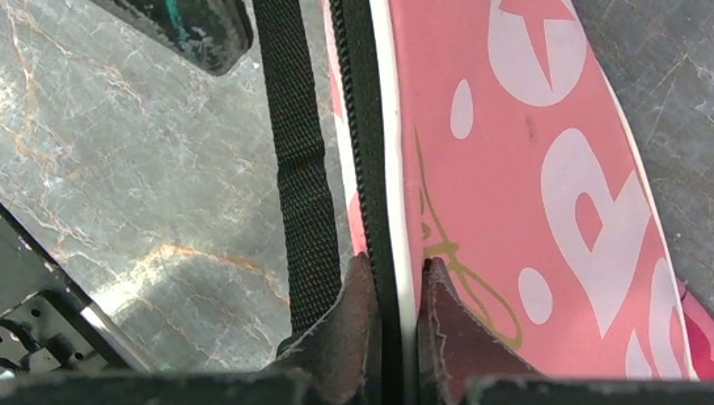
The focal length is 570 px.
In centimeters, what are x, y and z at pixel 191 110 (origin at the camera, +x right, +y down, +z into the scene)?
(-9.3, -5.2, 33.2)

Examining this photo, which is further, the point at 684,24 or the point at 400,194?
the point at 684,24

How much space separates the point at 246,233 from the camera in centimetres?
35.7

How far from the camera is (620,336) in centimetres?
21.8

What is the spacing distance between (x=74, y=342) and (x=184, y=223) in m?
0.125

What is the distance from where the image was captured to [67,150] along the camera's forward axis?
0.356 m

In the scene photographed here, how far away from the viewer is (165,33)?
0.102 m

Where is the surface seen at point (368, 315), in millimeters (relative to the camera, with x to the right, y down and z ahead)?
(2, 20, 102)

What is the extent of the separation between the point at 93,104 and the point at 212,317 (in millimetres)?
151

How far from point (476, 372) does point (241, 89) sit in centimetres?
27.3

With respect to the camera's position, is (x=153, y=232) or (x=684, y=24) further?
(x=153, y=232)

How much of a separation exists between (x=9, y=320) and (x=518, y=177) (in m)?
0.368

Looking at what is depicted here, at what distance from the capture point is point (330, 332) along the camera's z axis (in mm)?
94

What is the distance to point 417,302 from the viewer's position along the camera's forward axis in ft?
0.355

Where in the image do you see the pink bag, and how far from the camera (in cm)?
(540, 151), 20.2 cm

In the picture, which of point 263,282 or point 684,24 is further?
point 263,282

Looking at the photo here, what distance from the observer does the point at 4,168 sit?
1.207 feet

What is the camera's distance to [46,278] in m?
0.394
